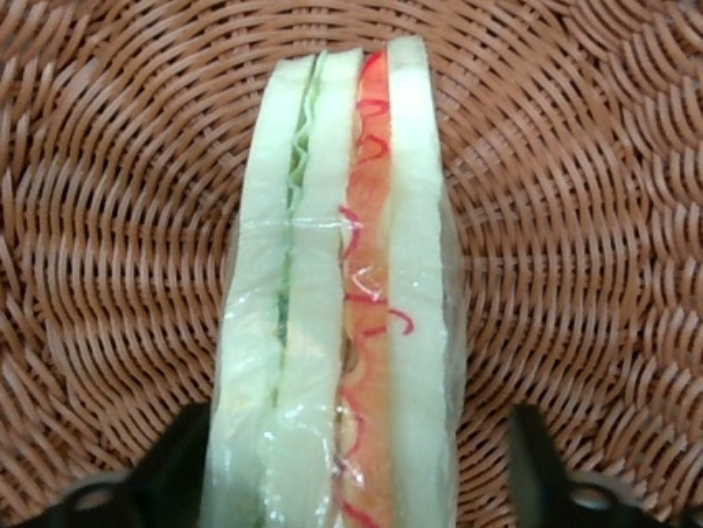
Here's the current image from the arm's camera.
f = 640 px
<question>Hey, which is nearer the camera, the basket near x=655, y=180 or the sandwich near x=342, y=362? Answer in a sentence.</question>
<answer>The sandwich is closer to the camera.</answer>
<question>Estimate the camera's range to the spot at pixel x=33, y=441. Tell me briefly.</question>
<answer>Close to 23.7 cm.</answer>
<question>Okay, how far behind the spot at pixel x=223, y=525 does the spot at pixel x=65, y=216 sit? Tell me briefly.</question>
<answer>by 10.0 cm</answer>
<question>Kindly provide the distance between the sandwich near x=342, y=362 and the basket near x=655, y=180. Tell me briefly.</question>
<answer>~12.5 cm</answer>
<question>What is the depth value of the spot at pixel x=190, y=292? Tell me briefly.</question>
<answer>23.1 cm, roughly.</answer>
